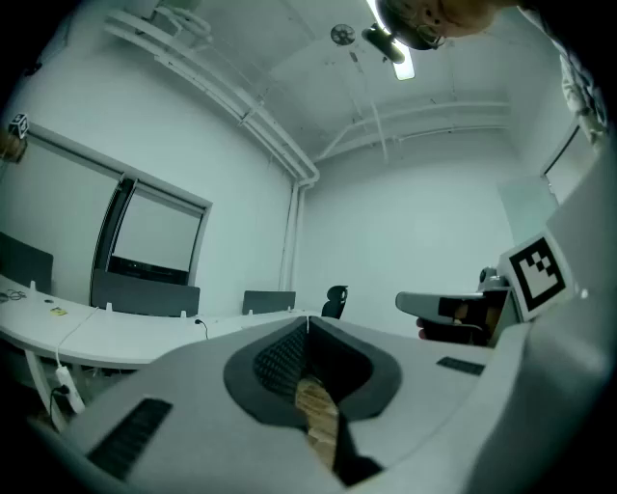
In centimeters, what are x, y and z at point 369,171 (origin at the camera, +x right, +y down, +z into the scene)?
(99.3, -121.4, 209.6)

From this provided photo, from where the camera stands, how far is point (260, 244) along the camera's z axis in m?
1.70

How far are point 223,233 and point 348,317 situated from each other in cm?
176.1

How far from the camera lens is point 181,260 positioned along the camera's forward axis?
1.09m

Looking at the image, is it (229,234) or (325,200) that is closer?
(229,234)

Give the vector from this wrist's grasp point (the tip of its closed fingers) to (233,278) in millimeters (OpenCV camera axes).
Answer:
(-759, 269, 1258)

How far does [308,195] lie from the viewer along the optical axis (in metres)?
2.55

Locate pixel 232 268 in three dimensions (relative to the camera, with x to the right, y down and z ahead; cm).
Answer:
(-75.6, 22.3, 136.5)

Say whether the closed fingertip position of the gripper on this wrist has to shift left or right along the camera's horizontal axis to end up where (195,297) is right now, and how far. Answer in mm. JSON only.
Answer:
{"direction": "left", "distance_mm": 898}

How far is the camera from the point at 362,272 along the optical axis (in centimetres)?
179.5

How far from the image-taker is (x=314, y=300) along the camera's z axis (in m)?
1.98

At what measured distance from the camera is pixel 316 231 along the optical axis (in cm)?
225.5

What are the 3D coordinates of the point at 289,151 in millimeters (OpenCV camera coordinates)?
(-277, -1435, 1977)

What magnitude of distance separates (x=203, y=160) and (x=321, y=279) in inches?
77.98

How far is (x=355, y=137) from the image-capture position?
6.635 feet

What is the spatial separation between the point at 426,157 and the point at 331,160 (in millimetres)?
1659

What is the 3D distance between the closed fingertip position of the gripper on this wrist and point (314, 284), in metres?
1.99

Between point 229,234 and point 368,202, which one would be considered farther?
point 368,202

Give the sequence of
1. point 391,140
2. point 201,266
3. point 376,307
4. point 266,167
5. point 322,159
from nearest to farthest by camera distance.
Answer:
point 201,266 < point 376,307 < point 266,167 < point 391,140 < point 322,159

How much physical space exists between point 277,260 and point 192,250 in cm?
102.1

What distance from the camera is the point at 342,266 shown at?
1930mm

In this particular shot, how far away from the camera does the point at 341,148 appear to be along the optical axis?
2.16 m

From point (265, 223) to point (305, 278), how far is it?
970 mm

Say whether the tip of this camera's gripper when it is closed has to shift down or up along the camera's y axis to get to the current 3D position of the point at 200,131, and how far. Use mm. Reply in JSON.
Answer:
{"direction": "up", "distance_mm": 1214}

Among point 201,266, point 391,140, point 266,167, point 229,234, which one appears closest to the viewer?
point 201,266

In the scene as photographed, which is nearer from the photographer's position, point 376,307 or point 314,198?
point 376,307

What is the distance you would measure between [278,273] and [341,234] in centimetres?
103.9
